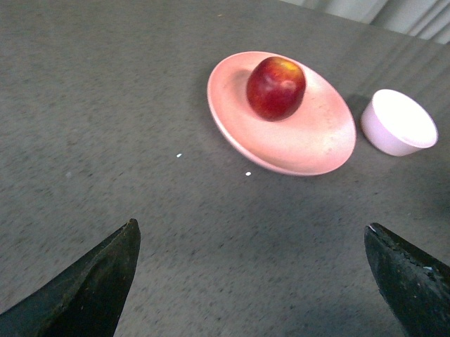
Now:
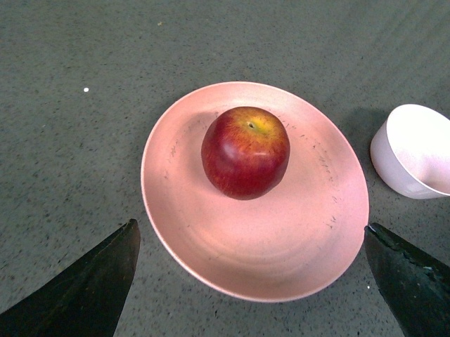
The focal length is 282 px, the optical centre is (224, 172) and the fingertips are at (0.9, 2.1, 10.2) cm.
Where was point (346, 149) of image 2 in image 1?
[342, 109]
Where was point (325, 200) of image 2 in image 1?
[325, 138]
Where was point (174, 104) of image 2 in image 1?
[228, 58]
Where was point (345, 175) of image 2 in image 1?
[340, 125]
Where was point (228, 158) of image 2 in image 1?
[267, 81]
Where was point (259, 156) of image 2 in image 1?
[287, 82]
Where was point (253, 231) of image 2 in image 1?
[274, 142]
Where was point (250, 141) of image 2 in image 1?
[282, 71]
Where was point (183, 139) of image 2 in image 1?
[232, 82]
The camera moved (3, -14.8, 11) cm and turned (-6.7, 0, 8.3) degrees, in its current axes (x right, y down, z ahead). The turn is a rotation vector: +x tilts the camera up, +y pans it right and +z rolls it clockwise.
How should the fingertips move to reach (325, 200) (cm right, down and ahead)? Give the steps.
Same point in image 1: (325, 138)
Lens distortion: small
With the camera's turn undone = (325, 138) rotated by (6.7, 0, -8.3) degrees = (319, 89)
Disparity in y = 89 − 200 = -111 px
Pixels from centre = 89 − 172 = -83 px
Depth = (focal length × move down − pixels from centre × move ahead) ÷ disparity = (282 × (-14.8) − (-83) × 11) ÷ (-111) = (-4173.6 − (-913)) ÷ (-111) = -3260.6 ÷ (-111) = 29.4 cm
Right of the camera = (x − centre x) × depth ÷ focal length = (325 − 224) × 29.4 ÷ 282 = 10.5 cm
Down from the camera = (y − centre y) × depth ÷ focal length = (200 − 172) × 29.4 ÷ 282 = 2.9 cm
Offset = (right, down, depth) − fingertips = (10.5, 2.9, 29.4) − (0.9, 2.1, 10.2) = (9.6, 0.8, 19.2) cm
Between the fingers? no
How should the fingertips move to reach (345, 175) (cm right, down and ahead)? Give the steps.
Same point in image 1: (340, 125)
Lens distortion: small
With the camera's turn undone = (340, 125) rotated by (6.7, 0, -8.3) degrees = (333, 73)
Disparity in y = 73 − 175 = -102 px
Pixels from centre = 73 − 172 = -99 px
Depth = (focal length × move down − pixels from centre × move ahead) ÷ disparity = (282 × (-14.8) − (-99) × 11) ÷ (-102) = (-4173.6 − (-1089)) ÷ (-102) = -3084.6 ÷ (-102) = 30.2 cm
Right of the camera = (x − centre x) × depth ÷ focal length = (345 − 224) × 30.2 ÷ 282 = 13.0 cm
Down from the camera = (y − centre y) × depth ÷ focal length = (175 − 172) × 30.2 ÷ 282 = 0.3 cm
Offset = (right, down, depth) − fingertips = (13.0, 0.3, 30.2) − (0.9, 2.1, 10.2) = (12.1, -1.8, 20.0) cm
Between the fingers? no
